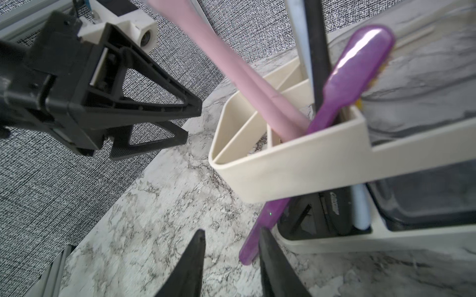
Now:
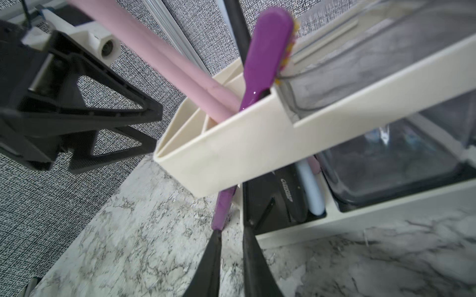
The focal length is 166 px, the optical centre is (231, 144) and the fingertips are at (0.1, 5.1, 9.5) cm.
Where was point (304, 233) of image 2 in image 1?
[344, 245]
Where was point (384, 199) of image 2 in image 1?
[441, 223]
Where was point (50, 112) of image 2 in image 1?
[107, 106]
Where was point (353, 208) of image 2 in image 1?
[403, 228]
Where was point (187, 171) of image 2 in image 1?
[243, 180]
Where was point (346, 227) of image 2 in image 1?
[393, 245]
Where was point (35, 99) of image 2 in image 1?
[95, 94]
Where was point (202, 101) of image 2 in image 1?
[266, 111]
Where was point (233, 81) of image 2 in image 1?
[293, 89]
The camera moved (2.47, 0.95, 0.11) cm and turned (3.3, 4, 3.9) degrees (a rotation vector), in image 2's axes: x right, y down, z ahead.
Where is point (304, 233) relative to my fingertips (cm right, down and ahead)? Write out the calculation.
Match in image 1: (344, 245)
Lens distortion: small
Without the rotation = (344, 245) rotated by (-3.3, -4, -3.9) degrees = (338, 246)
Parallax in x = 338 - 304 = 34 px
Pixels from centre = 338 - 231 = 107 px
Depth = (focal length · move right - pixels from centre · move ahead) / parallax = (166 · 2.47 - 107 · 0.11) / 34 = (410.02 - 11.77) / 34 = 398.25 / 34 = 11.7 cm
Right of the camera ≈ 5.1 cm
Down from the camera ≈ 5.9 cm
From the fingertips = (right, down, depth) - fingertips = (5.1, 5.9, 11.7) - (0.1, 5.1, 9.5) = (5.0, 0.8, 2.2) cm
Between the fingers? no
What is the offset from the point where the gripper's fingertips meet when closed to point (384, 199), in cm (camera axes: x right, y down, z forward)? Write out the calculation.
Match in image 1: (441, 223)
Lens distortion: small
Without the rotation = (441, 223) rotated by (-3.3, -4, -3.9) degrees = (423, 215)
Parallax in x = 423 - 384 = 39 px
Pixels from centre = 423 - 231 = 192 px
Depth = (focal length · move right - pixels from centre · move ahead) / parallax = (166 · 2.47 - 192 · 0.11) / 39 = (410.02 - 21.12) / 39 = 388.9 / 39 = 10.0 cm
Right of the camera ≈ 9.2 cm
Down from the camera ≈ 3.1 cm
From the fingertips = (right, down, depth) - fingertips = (9.2, 3.1, 10.0) - (0.1, 5.1, 9.5) = (9.1, -2.0, 0.5) cm
Between the fingers? no
